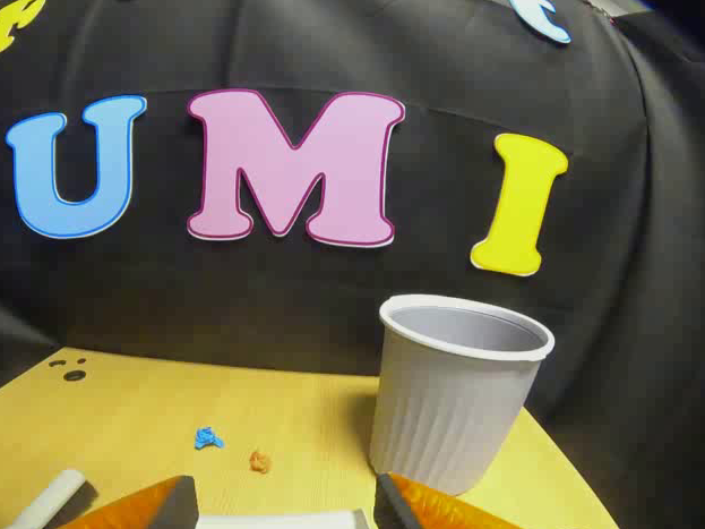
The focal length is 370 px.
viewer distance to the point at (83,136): 52 cm
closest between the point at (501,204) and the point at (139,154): the point at (139,154)
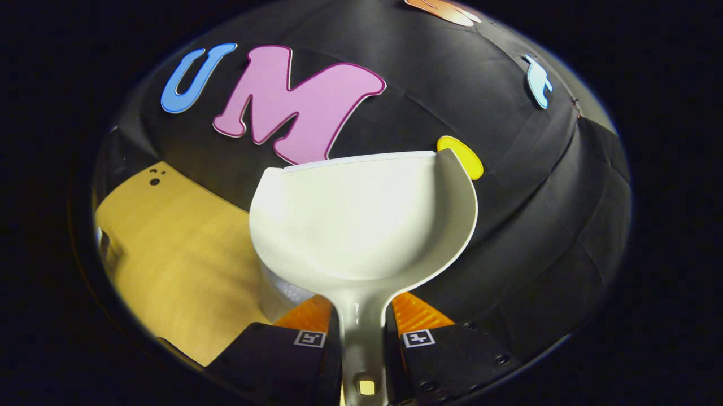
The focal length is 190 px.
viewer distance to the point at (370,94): 30 cm
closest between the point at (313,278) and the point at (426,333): the point at (426,333)
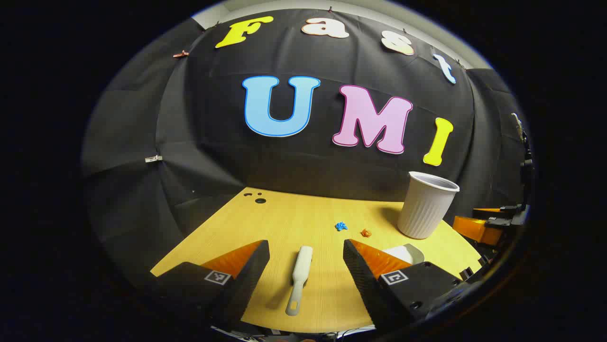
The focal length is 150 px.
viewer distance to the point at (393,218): 58 cm
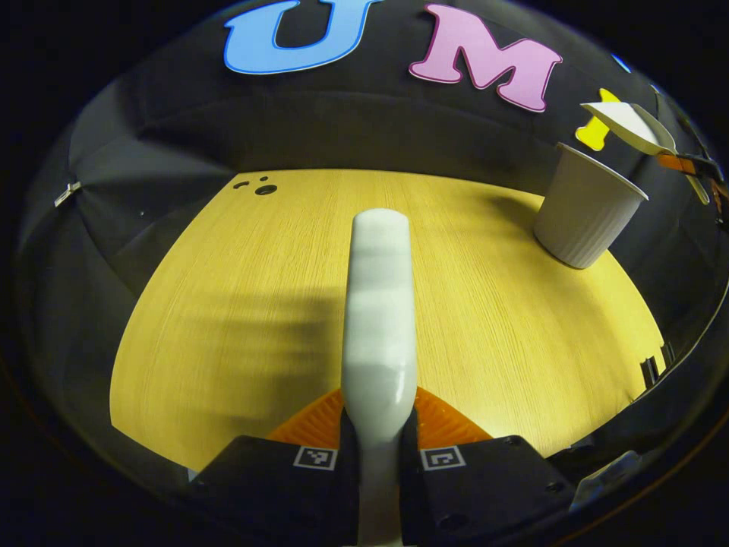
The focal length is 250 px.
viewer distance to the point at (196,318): 27 cm
